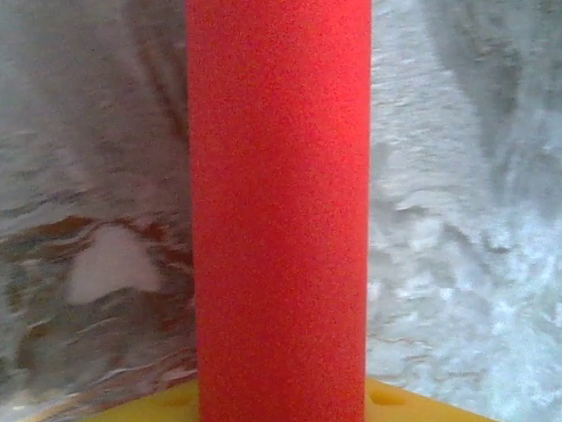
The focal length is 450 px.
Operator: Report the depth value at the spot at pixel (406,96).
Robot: 0.163 m.
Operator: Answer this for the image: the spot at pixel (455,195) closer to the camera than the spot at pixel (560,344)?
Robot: Yes.
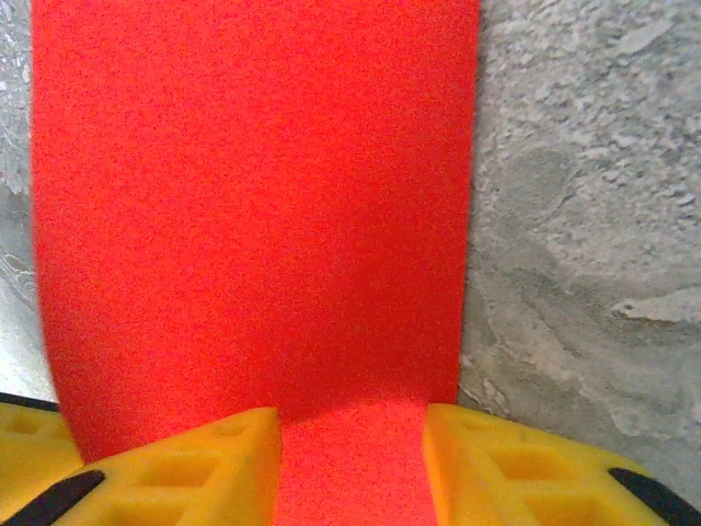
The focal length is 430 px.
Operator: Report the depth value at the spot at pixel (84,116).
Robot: 0.105 m.
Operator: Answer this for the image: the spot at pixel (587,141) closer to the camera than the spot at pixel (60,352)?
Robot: Yes.
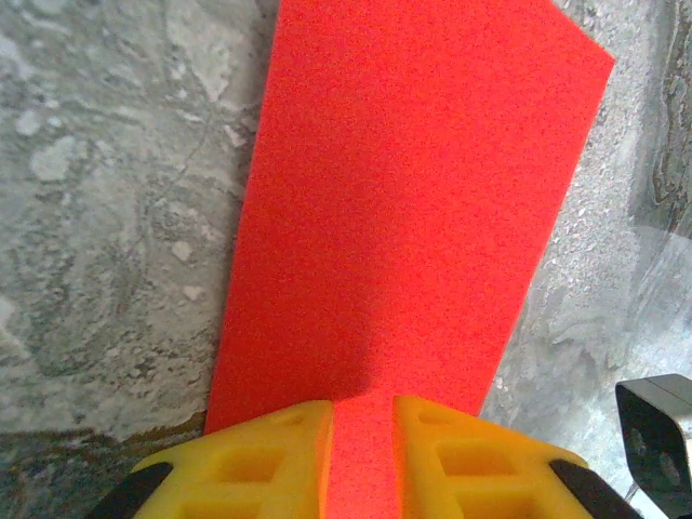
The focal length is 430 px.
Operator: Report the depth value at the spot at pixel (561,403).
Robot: 0.204 m.
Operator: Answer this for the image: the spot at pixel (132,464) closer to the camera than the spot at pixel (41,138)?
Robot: No.
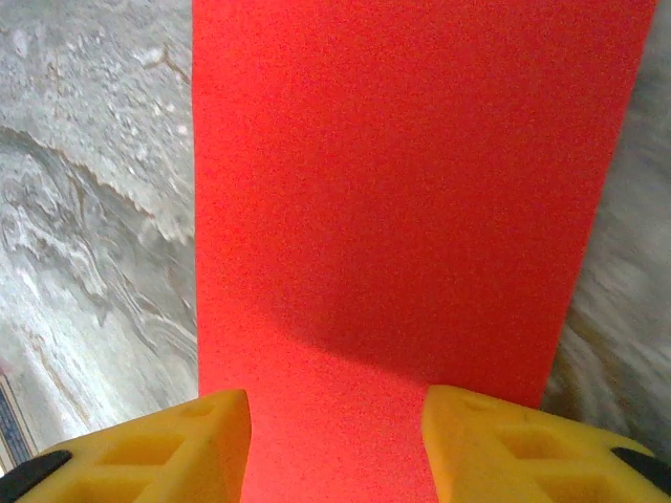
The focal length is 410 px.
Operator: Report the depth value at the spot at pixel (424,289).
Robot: 0.086 m.
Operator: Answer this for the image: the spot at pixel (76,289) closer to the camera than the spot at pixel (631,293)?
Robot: No.
